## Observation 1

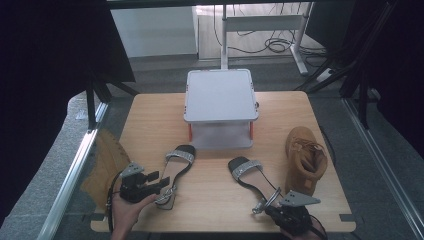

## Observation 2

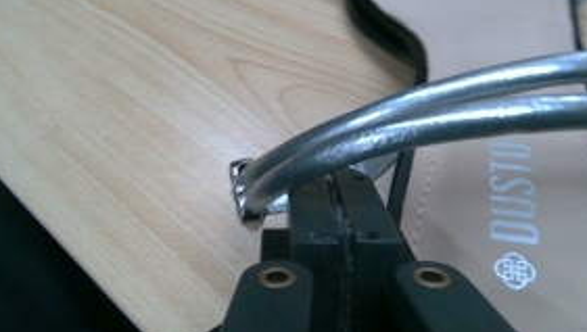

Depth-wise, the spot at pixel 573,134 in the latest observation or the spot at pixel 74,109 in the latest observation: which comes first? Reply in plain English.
The spot at pixel 573,134 in the latest observation is nearer the lens.
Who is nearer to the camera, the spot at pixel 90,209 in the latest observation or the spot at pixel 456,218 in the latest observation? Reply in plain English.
Looks like the spot at pixel 456,218 in the latest observation.
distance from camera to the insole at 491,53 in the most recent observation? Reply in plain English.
Roughly 15.9 cm from the viewpoint.
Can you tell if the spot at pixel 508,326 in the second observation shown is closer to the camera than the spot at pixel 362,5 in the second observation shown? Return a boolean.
True
